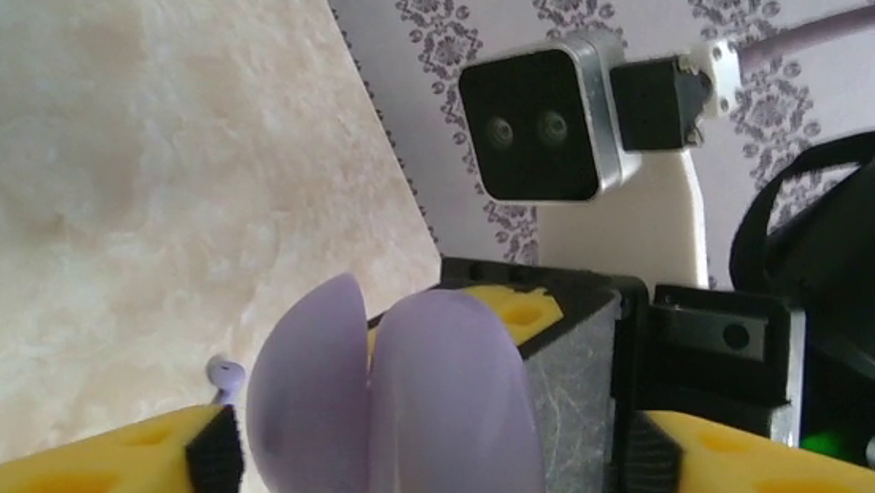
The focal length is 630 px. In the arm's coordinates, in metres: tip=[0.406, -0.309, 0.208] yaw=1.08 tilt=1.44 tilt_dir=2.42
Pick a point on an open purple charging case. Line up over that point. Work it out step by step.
Open purple charging case: at (410, 447)
Going straight down, the gripper lands: below the image
Gap right in the image: about -0.013 m
Gap up in the image: about -0.008 m, ignoring height (the point only appears above the landing spot because of the viewpoint)
Image right, in the arm's axes = (cos(yaw), sin(yaw)) = (cos(1.08), sin(1.08)) = (0.471, 0.882)
Image up, in the arm's axes = (-sin(yaw), cos(yaw)) = (-0.882, 0.471)
Move = gap right * image right + gap up * image up = -0.013 * (0.471, 0.882) + (-0.008) * (-0.882, 0.471) = (0.001, -0.015) m
Goal = tip + move = (0.406, -0.309) + (0.001, -0.015) = (0.407, -0.324) m
Distance to move = sqrt(0.001^2 + (-0.015)^2) = 0.015 m
Lined up already (within 0.02 m)? 0.015 < 0.02, so yes
